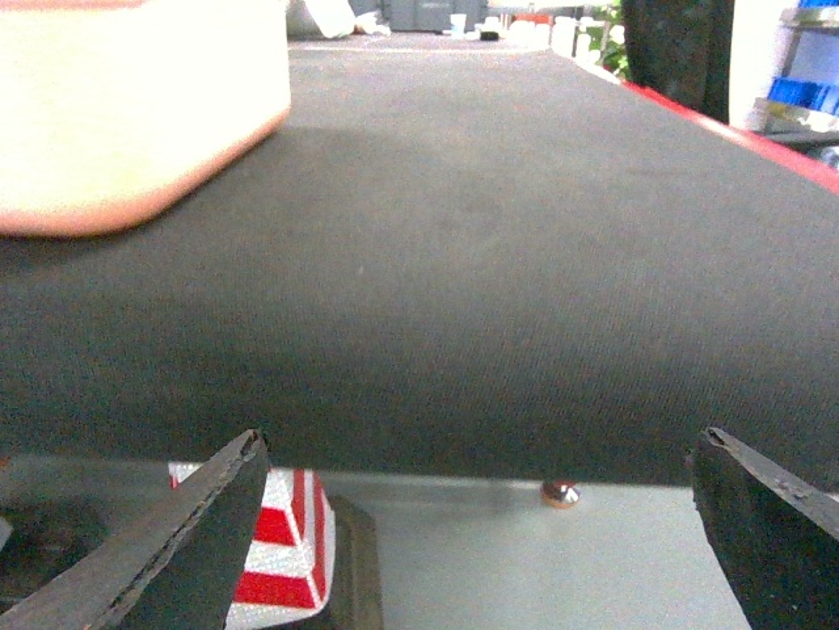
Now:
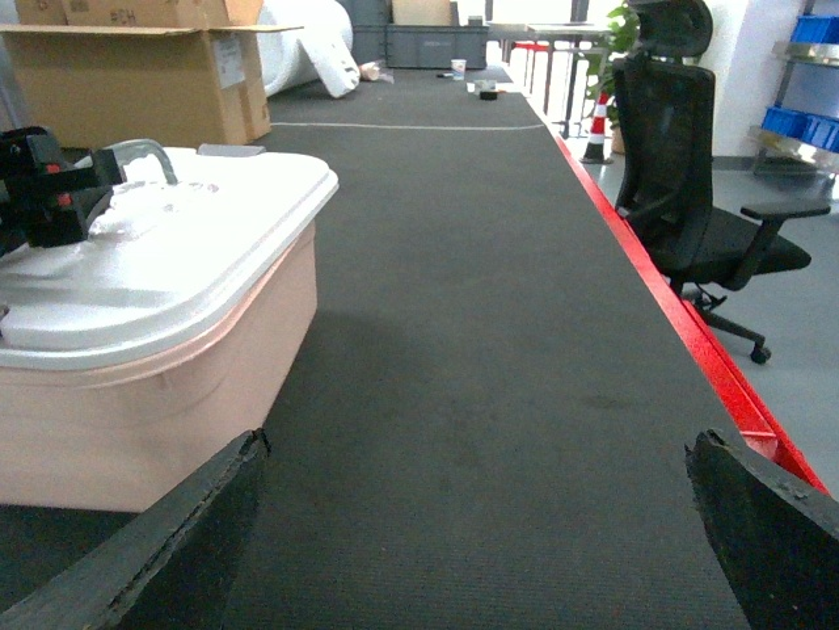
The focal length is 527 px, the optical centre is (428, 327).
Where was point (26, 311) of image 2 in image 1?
out of view
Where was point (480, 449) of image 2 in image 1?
[494, 198]
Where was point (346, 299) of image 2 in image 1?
[328, 123]
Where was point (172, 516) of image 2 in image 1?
on the gripper
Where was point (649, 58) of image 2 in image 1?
out of view
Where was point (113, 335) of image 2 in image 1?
out of view
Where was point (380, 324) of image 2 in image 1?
[368, 134]
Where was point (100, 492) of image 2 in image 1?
out of view
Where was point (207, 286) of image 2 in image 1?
out of view
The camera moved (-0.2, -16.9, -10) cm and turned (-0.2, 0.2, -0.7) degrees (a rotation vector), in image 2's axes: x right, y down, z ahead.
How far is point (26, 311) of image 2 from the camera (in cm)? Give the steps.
Same point in image 1: out of view, so can't triangulate
Depth by eye ≈ 25.0 cm
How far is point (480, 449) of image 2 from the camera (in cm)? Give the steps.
Same point in image 1: (494, 198)
Lens distortion: small
Without the rotation = (494, 198) rotated by (0.2, -0.2, 0.7) degrees = (494, 197)
Disparity in y = 197 - 449 = -252 px
Pixels from centre = 197 - 327 = -130 px
Depth = (focal length * move down - pixels from centre * move ahead) / disparity = (527 * (-16.9) - (-130) * (-10)) / (-252) = (-8906.3 - 1300) / (-252) = -10206.3 / (-252) = 40.5 cm
